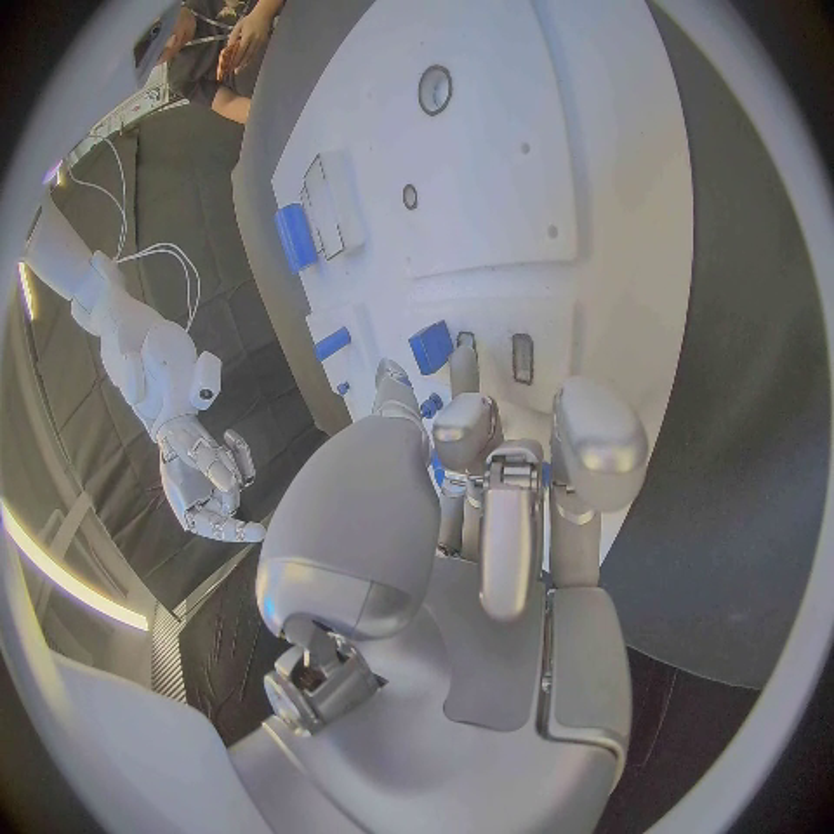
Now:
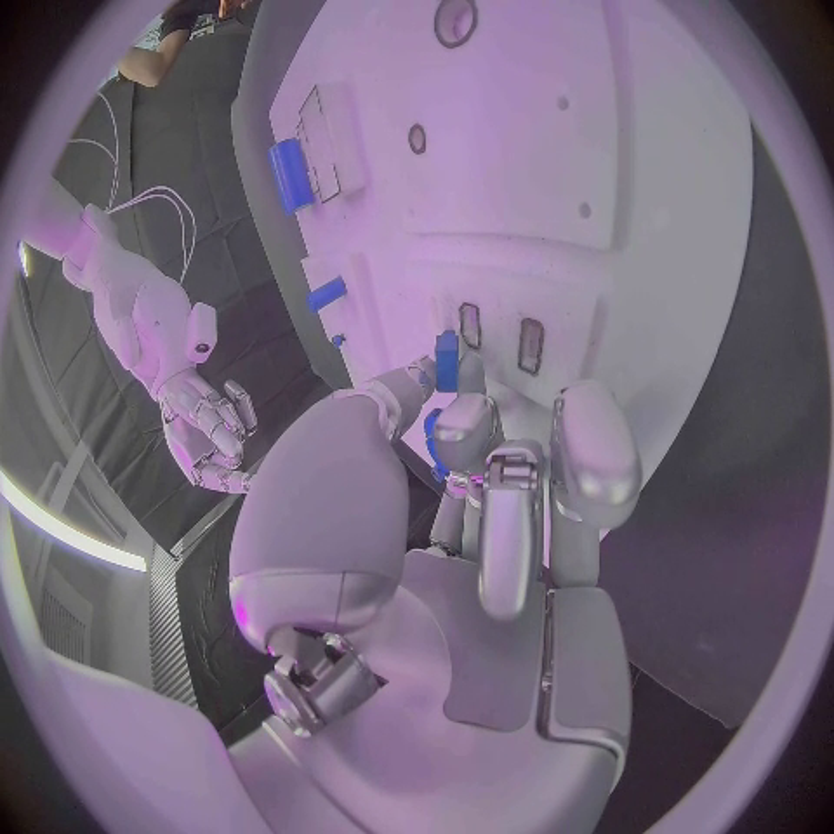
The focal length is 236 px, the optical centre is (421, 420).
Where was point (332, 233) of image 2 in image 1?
[335, 288]
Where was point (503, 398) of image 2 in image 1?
[502, 412]
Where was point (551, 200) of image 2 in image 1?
[524, 229]
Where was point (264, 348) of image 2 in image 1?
[268, 408]
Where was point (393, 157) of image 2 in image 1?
[389, 213]
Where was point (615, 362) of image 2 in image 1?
[598, 355]
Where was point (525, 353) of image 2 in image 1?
[519, 366]
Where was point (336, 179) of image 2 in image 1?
[339, 237]
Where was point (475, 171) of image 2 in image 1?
[460, 216]
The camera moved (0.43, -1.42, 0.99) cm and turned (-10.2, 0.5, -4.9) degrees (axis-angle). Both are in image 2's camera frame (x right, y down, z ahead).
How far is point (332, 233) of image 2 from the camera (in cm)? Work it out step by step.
In image 1: (335, 288)
Lens distortion: too large to triangulate
Depth ≈ 20.3 cm
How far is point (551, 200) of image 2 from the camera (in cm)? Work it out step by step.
In image 1: (524, 229)
Lens distortion: too large to triangulate
Depth ≈ 6.5 cm
